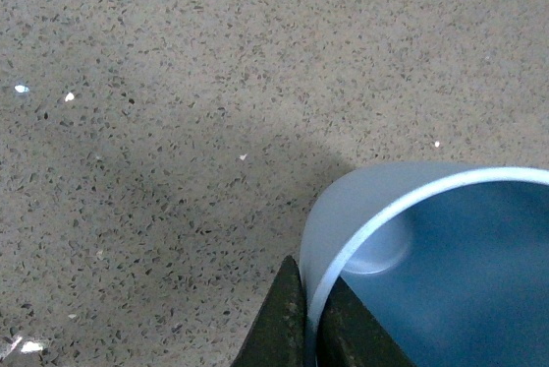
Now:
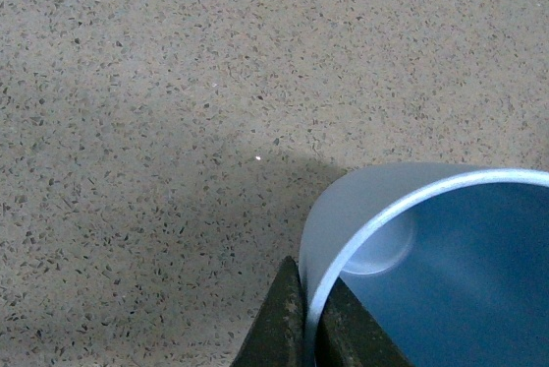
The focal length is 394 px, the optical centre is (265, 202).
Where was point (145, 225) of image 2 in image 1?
hidden
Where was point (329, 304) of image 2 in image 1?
on the gripper
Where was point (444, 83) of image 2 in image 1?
out of view
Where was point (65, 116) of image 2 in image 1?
hidden
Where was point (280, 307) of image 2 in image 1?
on the gripper
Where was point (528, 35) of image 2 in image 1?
out of view
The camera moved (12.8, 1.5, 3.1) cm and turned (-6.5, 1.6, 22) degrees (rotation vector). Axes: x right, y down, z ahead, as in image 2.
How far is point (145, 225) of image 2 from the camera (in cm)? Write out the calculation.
In image 1: hidden, so can't triangulate
Depth ≈ 17.4 cm
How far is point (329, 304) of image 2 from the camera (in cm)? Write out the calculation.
In image 1: it moves with the camera, so can't triangulate
Depth ≈ 8.0 cm
